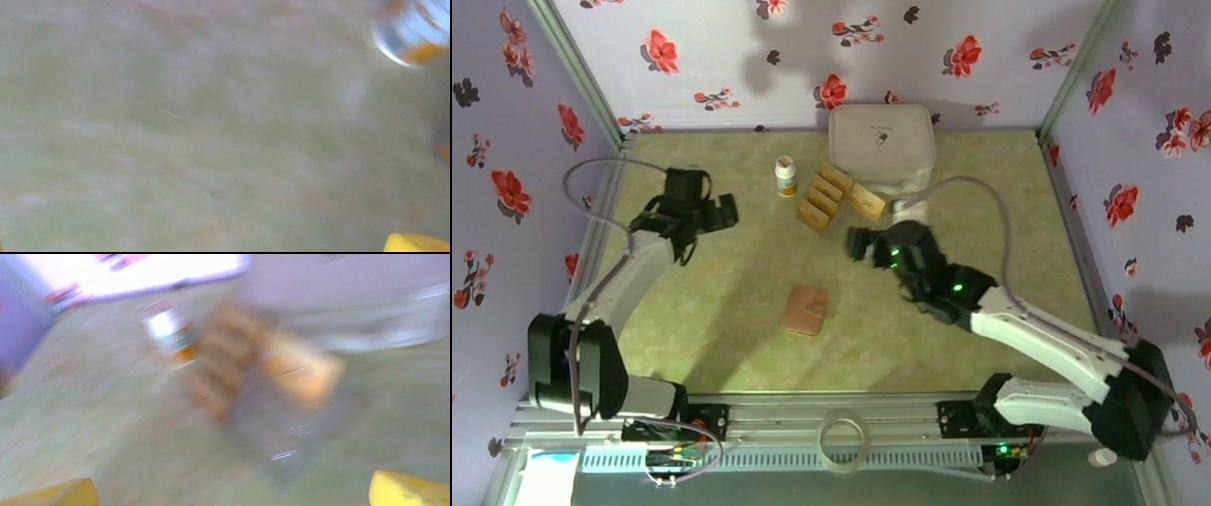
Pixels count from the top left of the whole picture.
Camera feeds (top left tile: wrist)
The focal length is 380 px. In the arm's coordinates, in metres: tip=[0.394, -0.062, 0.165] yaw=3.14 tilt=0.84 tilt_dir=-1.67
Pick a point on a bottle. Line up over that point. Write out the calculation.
Bottle: at (438, 11)
Where the gripper would land: (166, 231)
Gap right in the image ≈ 0.159 m
Gap up in the image ≈ 0.129 m
Image right, in the arm's axes = (cos(yaw), sin(yaw)) = (cos(3.14), sin(3.14)) = (-1.000, 0.002)
Image up, in the arm's axes = (-sin(yaw), cos(yaw)) = (-0.002, -1.000)
Move = gap right × image right + gap up × image up = 0.159 × (-1.000, 0.002) + 0.129 × (-0.002, -1.000) = (-0.159, -0.129) m
Target = tip + move = (0.394, -0.062) + (-0.159, -0.129) = (0.235, -0.191) m
Distance to move = √((-0.159)² + (-0.129)²) = 0.205 m
Lined up already (within 0.02 m)? 0.205 ≥ 0.02, so no
